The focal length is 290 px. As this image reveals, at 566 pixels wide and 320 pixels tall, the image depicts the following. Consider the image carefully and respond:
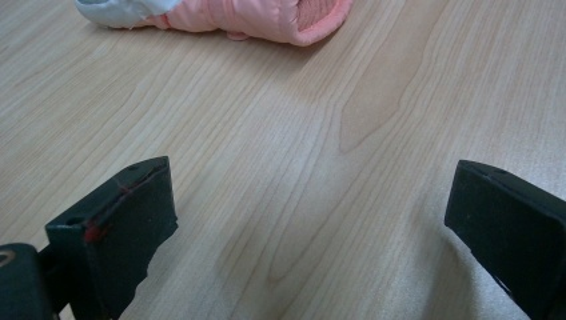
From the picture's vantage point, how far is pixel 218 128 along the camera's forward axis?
14.5cm

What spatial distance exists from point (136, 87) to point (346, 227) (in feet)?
0.483

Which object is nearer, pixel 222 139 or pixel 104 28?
pixel 222 139

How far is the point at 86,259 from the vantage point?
0.056 meters

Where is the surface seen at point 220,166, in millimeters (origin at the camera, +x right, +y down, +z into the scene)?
(-28, 3, 133)

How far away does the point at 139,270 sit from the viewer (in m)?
0.072

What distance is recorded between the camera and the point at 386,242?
4.03 inches

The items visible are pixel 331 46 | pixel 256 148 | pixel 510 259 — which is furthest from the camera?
pixel 331 46

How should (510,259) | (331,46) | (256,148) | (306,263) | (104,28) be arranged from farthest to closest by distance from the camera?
(104,28), (331,46), (256,148), (306,263), (510,259)

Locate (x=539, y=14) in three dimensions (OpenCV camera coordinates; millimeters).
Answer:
(126, -72, 141)

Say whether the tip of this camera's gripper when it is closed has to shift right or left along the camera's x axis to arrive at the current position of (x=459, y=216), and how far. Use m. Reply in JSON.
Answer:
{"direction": "right", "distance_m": 0.042}

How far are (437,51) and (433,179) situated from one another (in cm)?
7.2

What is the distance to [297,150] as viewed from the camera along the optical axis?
12.9cm

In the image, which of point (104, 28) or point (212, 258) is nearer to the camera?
point (212, 258)

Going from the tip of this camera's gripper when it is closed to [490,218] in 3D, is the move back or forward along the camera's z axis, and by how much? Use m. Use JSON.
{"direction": "back", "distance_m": 0.041}

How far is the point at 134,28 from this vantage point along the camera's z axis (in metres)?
0.208

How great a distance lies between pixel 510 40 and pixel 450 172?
3.16 inches

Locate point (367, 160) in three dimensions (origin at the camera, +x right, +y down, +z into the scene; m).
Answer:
(0.035, 0.000, 0.120)

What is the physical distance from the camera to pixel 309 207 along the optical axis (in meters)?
0.114

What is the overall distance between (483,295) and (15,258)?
12.0cm

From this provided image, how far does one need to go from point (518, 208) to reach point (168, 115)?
15.1cm

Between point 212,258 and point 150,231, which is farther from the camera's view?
point 212,258

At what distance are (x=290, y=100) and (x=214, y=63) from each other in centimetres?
5.8

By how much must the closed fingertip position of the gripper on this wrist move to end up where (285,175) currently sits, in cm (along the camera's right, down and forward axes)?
(-0.9, -0.1, 1.0)

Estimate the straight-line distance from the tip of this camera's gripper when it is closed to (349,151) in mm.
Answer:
24

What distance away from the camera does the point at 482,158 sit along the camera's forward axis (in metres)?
0.111

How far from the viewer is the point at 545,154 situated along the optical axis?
0.107 metres
